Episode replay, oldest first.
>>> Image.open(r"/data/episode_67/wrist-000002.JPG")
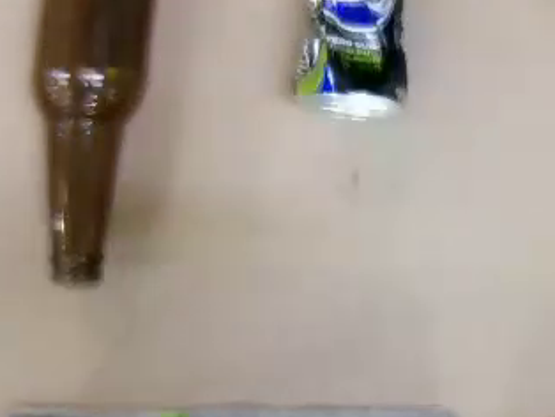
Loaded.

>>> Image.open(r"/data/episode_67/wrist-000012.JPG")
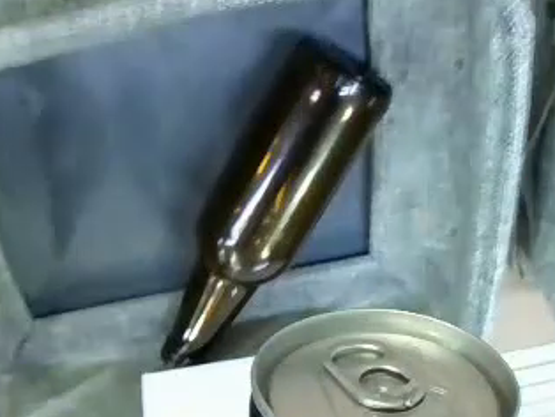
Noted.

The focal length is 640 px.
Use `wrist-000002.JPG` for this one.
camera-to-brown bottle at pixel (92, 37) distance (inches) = 10
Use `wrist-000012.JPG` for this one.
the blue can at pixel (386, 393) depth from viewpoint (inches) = 4
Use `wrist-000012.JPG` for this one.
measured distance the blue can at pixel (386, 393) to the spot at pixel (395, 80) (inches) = 9
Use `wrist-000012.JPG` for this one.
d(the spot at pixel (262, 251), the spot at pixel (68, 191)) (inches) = 4
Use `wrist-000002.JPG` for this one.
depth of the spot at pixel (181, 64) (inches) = 12
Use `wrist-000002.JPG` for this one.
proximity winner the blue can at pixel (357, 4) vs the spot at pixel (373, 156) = blue can at pixel (357, 4)
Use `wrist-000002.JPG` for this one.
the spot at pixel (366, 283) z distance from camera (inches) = 14
